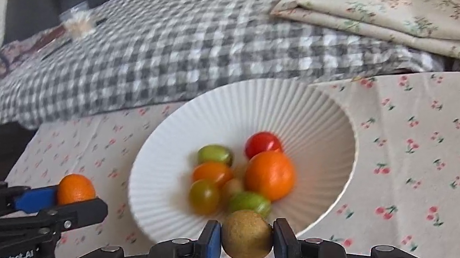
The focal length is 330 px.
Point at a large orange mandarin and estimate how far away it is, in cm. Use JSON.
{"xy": [270, 175], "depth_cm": 25.2}
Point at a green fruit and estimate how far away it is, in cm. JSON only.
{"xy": [243, 201], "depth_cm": 24.2}
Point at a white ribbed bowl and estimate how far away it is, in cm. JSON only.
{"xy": [313, 128], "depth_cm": 30.3}
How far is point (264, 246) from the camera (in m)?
0.128
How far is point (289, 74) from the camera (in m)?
0.380
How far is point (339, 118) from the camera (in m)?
0.287
